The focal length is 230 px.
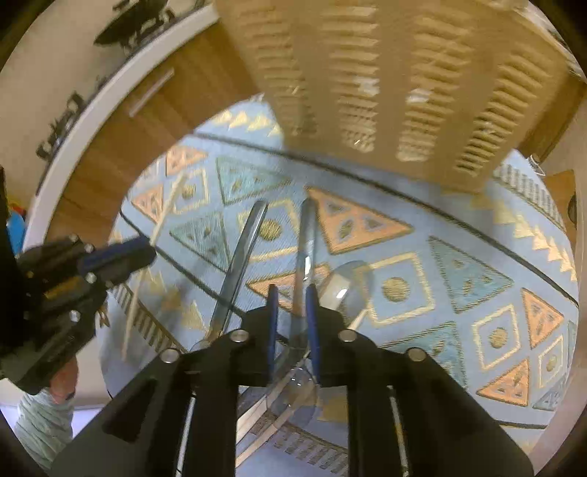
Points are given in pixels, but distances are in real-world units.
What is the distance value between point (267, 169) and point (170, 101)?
0.45 meters

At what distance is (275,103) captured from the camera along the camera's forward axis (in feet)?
0.49

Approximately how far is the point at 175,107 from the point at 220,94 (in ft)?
0.49

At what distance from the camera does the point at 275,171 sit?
7.82 inches

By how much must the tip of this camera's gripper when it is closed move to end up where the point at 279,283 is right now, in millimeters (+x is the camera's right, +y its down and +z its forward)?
(-11, -3, 41)

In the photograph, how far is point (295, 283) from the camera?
16.7 cm

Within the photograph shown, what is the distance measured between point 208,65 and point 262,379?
2.162 ft

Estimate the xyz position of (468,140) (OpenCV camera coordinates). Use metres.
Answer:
(0.116, -0.065, 0.105)

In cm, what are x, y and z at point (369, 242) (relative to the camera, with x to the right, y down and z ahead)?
(5.8, 0.2, 16.2)

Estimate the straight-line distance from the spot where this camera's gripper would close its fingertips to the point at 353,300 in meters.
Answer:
0.05

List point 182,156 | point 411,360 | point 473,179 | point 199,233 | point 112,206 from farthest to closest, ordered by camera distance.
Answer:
1. point 112,206
2. point 182,156
3. point 199,233
4. point 473,179
5. point 411,360

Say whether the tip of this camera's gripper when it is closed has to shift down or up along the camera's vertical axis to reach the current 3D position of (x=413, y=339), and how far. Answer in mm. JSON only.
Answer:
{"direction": "down", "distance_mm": 36}

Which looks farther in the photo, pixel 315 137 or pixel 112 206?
pixel 112 206

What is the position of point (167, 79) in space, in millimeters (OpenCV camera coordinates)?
(-294, -376, 371)

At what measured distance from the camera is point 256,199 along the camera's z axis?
195mm

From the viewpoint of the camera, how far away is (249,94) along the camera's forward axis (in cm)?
60.4

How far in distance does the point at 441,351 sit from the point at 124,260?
233 millimetres

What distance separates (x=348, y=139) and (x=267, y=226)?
9.6 cm

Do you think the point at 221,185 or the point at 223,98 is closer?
the point at 221,185

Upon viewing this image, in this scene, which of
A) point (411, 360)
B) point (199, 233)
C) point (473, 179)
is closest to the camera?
point (411, 360)

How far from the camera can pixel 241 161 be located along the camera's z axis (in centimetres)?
21.2

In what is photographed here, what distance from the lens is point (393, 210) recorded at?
6.42 inches

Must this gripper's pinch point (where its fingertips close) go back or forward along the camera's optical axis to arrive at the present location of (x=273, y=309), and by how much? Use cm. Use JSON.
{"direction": "back", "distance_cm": 3.0}

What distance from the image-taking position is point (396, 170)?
0.17 meters

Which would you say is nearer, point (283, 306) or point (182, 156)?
point (283, 306)

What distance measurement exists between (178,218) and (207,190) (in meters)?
0.04

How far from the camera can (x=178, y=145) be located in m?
0.25
